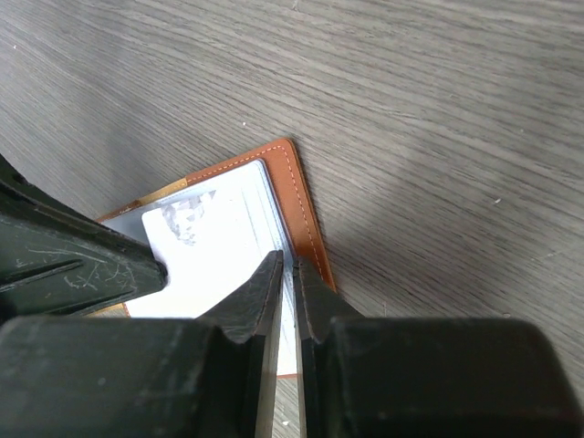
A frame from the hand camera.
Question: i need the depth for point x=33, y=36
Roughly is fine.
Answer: Around 0.25 m

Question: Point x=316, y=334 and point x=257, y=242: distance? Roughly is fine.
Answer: Around 0.09 m

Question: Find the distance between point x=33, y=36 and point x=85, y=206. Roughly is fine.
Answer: Around 0.13 m

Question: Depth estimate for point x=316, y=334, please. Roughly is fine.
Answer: Around 0.07 m

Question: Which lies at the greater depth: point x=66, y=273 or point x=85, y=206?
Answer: Point x=85, y=206

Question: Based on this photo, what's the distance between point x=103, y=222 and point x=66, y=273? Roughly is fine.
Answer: Around 0.07 m

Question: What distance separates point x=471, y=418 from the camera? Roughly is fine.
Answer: Around 0.03 m

